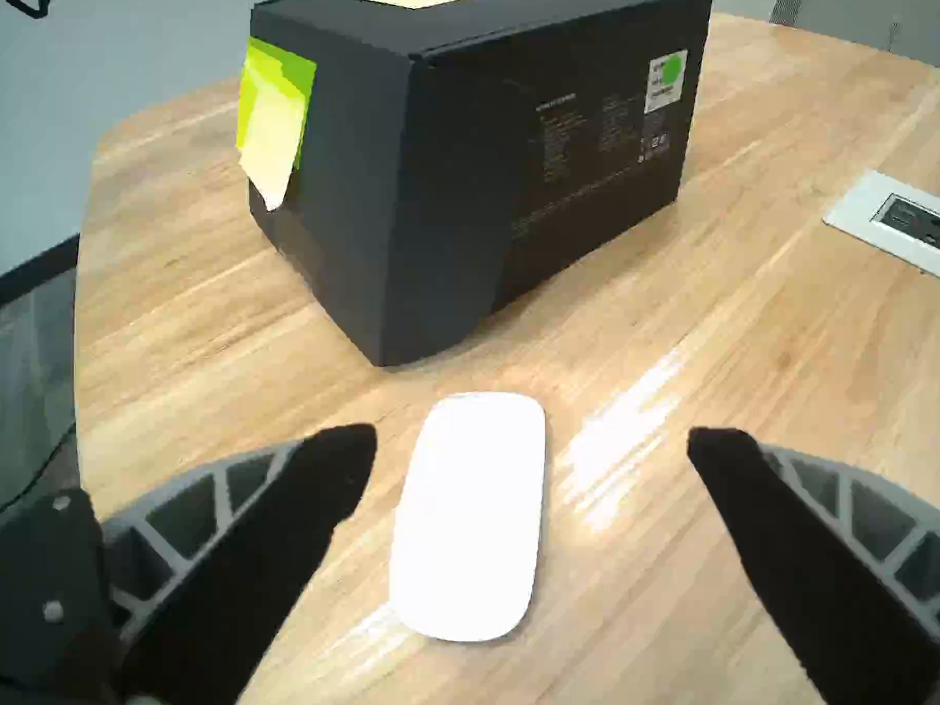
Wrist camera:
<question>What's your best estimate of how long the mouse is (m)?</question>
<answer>0.110 metres</answer>
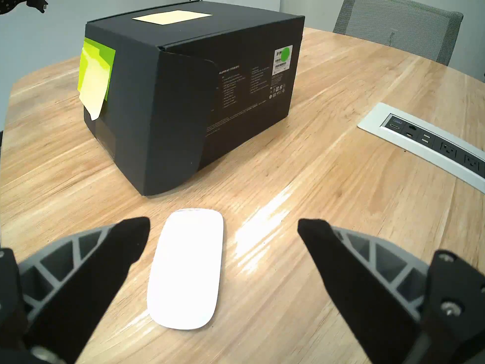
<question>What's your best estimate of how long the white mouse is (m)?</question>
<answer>0.109 metres</answer>
